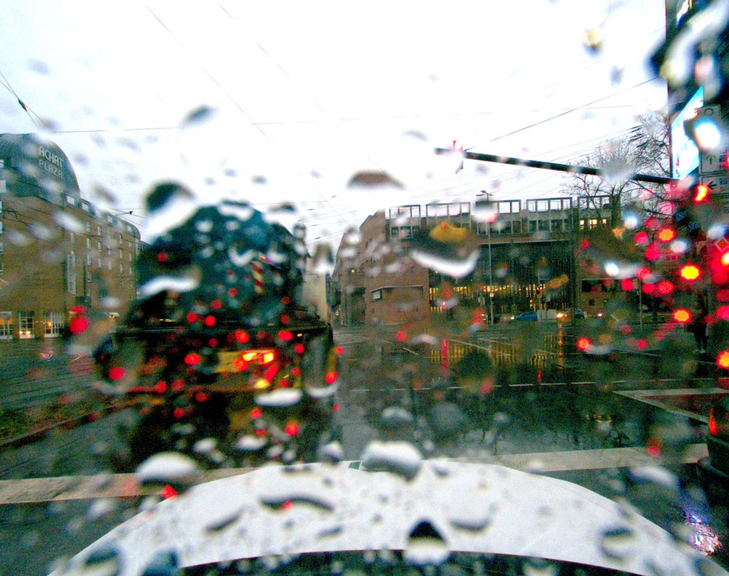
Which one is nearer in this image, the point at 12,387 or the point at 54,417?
the point at 54,417

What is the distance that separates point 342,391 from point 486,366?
36307mm

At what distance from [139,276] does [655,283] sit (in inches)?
585

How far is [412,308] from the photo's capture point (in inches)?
2614

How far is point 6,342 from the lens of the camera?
49.1m

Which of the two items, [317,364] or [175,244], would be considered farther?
[317,364]

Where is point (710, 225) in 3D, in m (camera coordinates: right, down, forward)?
(10.66, -1.89, 11.90)

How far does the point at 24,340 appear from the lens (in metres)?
54.3

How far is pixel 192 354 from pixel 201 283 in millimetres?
1341

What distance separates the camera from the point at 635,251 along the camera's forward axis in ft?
43.5

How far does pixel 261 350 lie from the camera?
17.8ft

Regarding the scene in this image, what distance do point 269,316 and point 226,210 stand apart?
1.74 metres

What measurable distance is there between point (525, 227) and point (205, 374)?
68.5 meters

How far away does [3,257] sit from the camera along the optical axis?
54385 millimetres

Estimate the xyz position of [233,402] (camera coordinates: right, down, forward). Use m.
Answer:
(-1.74, 1.51, 5.17)

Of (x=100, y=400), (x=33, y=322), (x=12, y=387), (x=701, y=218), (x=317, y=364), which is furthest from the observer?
(x=33, y=322)

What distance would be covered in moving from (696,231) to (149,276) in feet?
50.3

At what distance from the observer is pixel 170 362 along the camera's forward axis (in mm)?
5464

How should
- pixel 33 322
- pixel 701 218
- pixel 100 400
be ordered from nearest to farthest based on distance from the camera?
pixel 100 400
pixel 701 218
pixel 33 322

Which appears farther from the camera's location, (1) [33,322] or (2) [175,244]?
(1) [33,322]

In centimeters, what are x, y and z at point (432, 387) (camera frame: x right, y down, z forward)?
(143, 205, 803)

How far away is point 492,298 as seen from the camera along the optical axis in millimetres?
41395

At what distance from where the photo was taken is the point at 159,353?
6.01 meters
